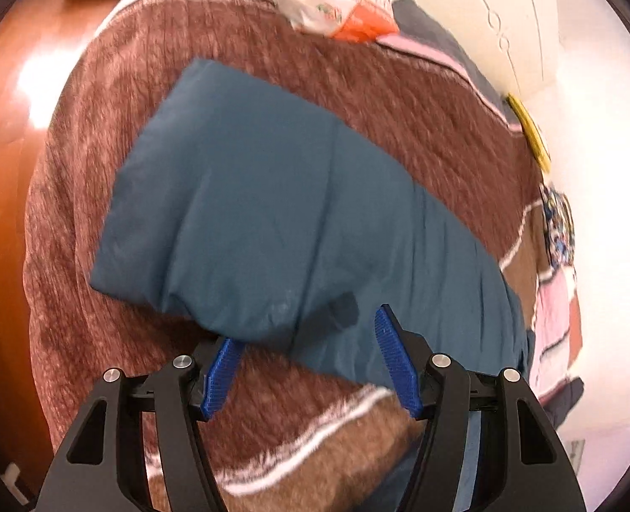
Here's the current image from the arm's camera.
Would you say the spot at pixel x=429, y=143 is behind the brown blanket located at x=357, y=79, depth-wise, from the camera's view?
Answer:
Yes
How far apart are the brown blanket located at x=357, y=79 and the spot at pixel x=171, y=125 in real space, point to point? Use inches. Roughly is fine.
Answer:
~7 inches
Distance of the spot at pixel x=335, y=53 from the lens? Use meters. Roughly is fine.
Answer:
~0.18 meters
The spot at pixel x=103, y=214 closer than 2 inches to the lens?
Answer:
No
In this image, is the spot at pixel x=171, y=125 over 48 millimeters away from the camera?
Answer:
Yes
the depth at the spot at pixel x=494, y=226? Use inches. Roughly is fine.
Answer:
~14 inches
